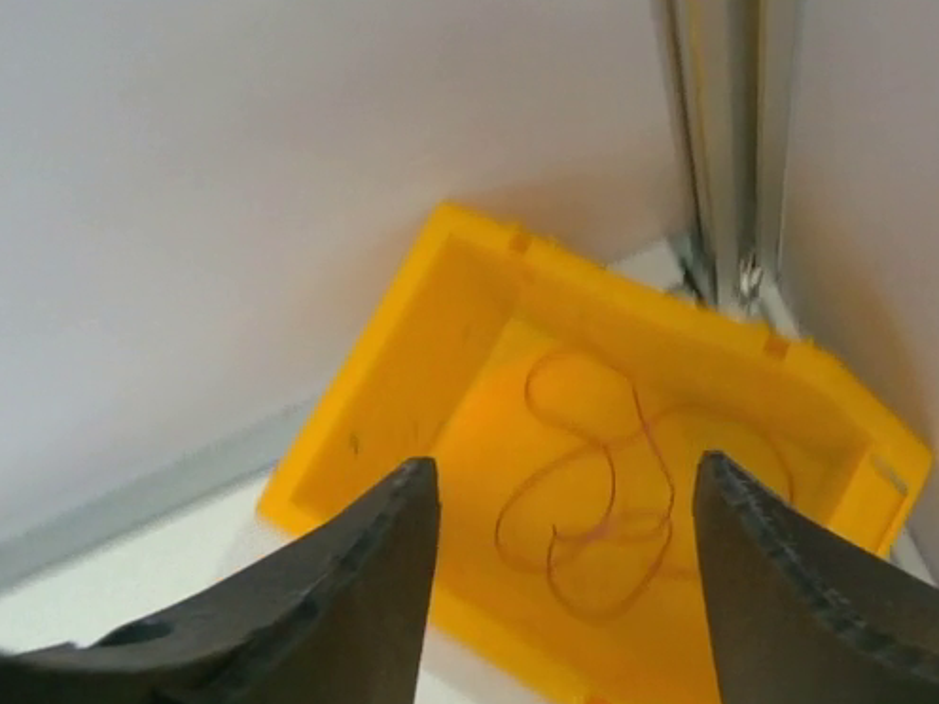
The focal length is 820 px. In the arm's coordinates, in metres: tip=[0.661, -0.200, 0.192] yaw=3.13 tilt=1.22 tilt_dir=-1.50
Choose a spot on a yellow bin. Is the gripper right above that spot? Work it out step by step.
Yellow bin: pixel (534, 369)
Where the gripper would land: (658, 557)
Error right in the image ≈ -0.048 m
Error up in the image ≈ 0.076 m
Image right, in the arm's axes = (cos(yaw), sin(yaw)) = (cos(3.13), sin(3.13)) = (-1.000, 0.012)
Image up, in the arm's axes = (-sin(yaw), cos(yaw)) = (-0.012, -1.000)
Move = error right × image right + error up × image up = -0.048 × (-1.000, 0.012) + 0.076 × (-0.012, -1.000) = (0.047, -0.077) m
New position = tip + move = (0.661, -0.200) + (0.047, -0.077) = (0.708, -0.277) m
Distance to move = √(0.047² + (-0.077)²) = 0.090 m
Lined up (within 0.02 m)? 0.090 ≥ 0.02, so no
